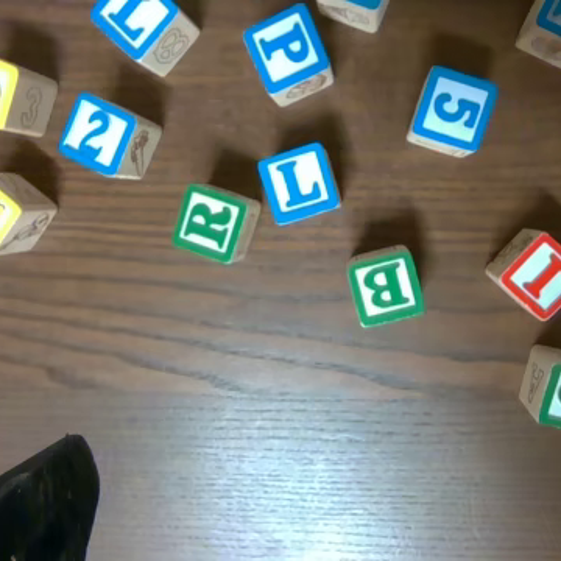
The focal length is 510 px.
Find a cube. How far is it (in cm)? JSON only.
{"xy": [285, 47], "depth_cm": 21.7}
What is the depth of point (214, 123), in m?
0.25
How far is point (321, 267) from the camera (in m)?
0.26
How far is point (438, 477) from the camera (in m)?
0.27
